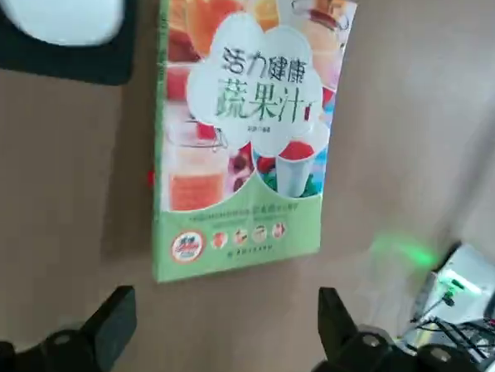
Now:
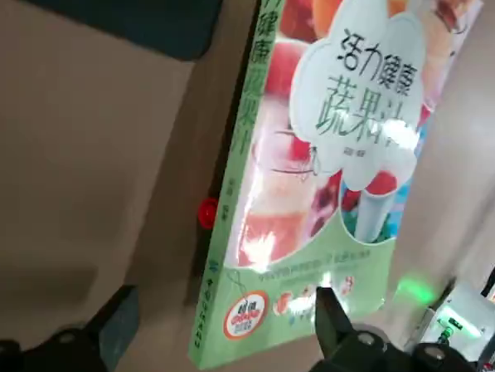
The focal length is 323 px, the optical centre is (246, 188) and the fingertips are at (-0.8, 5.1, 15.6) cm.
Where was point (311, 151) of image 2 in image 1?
[217, 131]
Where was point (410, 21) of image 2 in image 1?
[287, 30]
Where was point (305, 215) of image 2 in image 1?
[223, 176]
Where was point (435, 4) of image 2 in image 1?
[309, 14]
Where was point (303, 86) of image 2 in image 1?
[196, 90]
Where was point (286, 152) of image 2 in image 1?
[194, 134]
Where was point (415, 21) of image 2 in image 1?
[292, 29]
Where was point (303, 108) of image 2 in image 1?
[200, 103]
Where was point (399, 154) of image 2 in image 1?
[308, 127]
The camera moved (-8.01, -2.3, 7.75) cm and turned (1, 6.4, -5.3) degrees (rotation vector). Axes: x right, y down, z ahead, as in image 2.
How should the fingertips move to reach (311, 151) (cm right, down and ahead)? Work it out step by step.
Match in image 1: (217, 131)
Lens distortion: small
Corrected for the turn = (217, 131) rotated by (-1, -6.4, 5.3) degrees = (186, 132)
Parallax in x = 186 - 311 = -125 px
Pixels from centre = 186 - 246 = -60 px
Depth = (focal length · move right - pixels from centre · move ahead) / parallax = (323 · (-8.01) - (-60) · 7.75) / (-125) = (-2587.23 - (-465)) / (-125) = -2122.23 / (-125) = 17.0 cm
Right of the camera = (x - centre x) · depth / focal length = (311 - 246) · 17.0 / 323 = 3.4 cm
Down from the camera = (y - centre y) · depth / focal length = (151 - 188) · 17.0 / 323 = -1.9 cm
Offset = (right, down, depth) - fingertips = (3.4, -1.9, 17.0) - (-0.8, 5.1, 15.6) = (4.2, -7.0, 1.4) cm
Is that point where the fingertips would close? no
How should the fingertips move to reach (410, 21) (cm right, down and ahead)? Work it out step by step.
Match in image 1: (287, 30)
Lens distortion: small
Corrected for the turn = (287, 30) rotated by (-1, -6.4, 5.3) degrees = (264, 41)
Parallax in x = 264 - 410 = -146 px
Pixels from centre = 264 - 246 = 18 px
Depth = (focal length · move right - pixels from centre · move ahead) / parallax = (323 · (-8.01) - 18 · 7.75) / (-146) = (-2587.23 - 139.5) / (-146) = -2726.73 / (-146) = 18.7 cm
Right of the camera ≈ 9.7 cm
Down from the camera ≈ -9.8 cm
Offset = (right, down, depth) - fingertips = (9.7, -9.8, 18.7) - (-0.8, 5.1, 15.6) = (10.5, -14.9, 3.1) cm
Is that point where the fingertips would close? no
